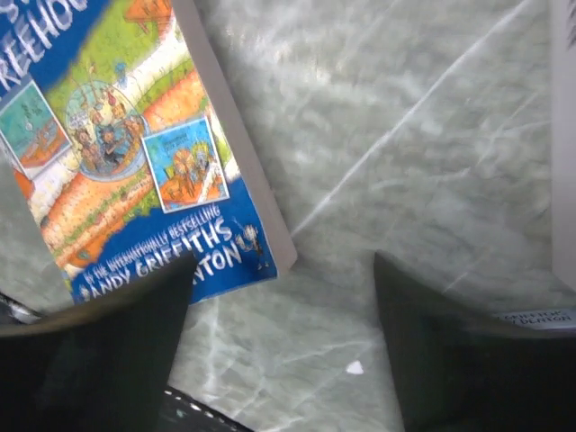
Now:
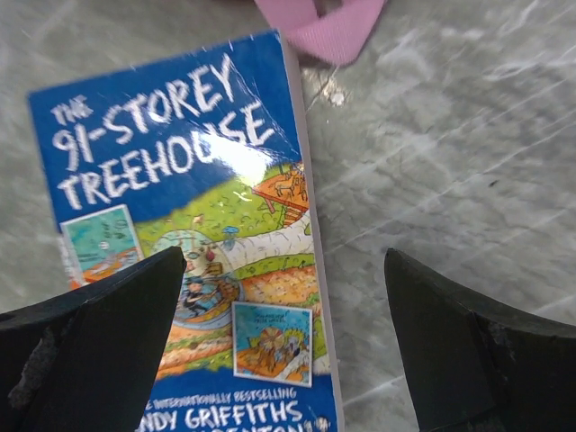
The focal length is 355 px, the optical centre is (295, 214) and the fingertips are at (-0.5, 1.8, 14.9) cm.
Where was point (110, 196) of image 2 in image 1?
[20, 77]
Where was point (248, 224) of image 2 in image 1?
[133, 55]
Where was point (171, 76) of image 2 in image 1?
out of view
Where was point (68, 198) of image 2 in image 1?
out of view
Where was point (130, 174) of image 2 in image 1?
[29, 48]
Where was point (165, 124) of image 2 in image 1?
out of view
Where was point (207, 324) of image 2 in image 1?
[129, 170]
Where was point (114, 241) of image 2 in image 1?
[35, 119]
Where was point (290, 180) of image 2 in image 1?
out of view
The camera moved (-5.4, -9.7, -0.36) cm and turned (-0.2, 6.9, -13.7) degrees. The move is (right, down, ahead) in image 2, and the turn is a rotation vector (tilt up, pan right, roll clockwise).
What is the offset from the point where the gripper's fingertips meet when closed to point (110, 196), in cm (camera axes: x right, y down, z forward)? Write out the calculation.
Match in image 1: (20, 77)
Lens distortion: small
Corrected for the turn = (20, 77) rotated by (0.2, -6.9, 13.7) degrees = (-9, -12)
Disparity in y = -12 − 196 = -208 px
Pixels from centre = -12 − 214 = -226 px
Depth = (focal length × move down − pixels from centre × move ahead) ÷ disparity = (355 × (-9.7) − (-226) × (-0.36)) ÷ (-208) = (-3443.5 − 81.36) ÷ (-208) = -3524.86 ÷ (-208) = 16.9 cm
Right of the camera = (x − centre x) × depth ÷ focal length = (110 − 295) × 16.9 ÷ 355 = -8.8 cm
Down from the camera = (y − centre y) × depth ÷ focal length = (196 − 214) × 16.9 ÷ 355 = -0.9 cm
From the fingertips = (right, down, depth) − fingertips = (-8.8, -0.9, 16.9) − (-0.5, 1.8, 14.9) = (-8.3, -2.7, 2.0) cm
If I closed now, would that point be between the fingertips? no
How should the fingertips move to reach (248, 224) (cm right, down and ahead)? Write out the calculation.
Match in image 1: (133, 55)
Lens distortion: small
Corrected for the turn = (133, 55) rotated by (0.2, -6.9, 13.7) degrees = (125, 3)
Disparity in y = 3 − 224 = -221 px
Pixels from centre = 3 − 214 = -211 px
Depth = (focal length × move down − pixels from centre × move ahead) ÷ disparity = (355 × (-9.7) − (-211) × (-0.36)) ÷ (-221) = (-3443.5 − 75.96) ÷ (-221) = -3519.46 ÷ (-221) = 15.9 cm
Right of the camera = (x − centre x) × depth ÷ focal length = (248 − 295) × 15.9 ÷ 355 = -2.1 cm
Down from the camera = (y − centre y) × depth ÷ focal length = (224 − 214) × 15.9 ÷ 355 = 0.4 cm
From the fingertips = (right, down, depth) − fingertips = (-2.1, 0.4, 15.9) − (-0.5, 1.8, 14.9) = (-1.6, -1.4, 1.0) cm
If I closed now, would that point be between the fingertips? no
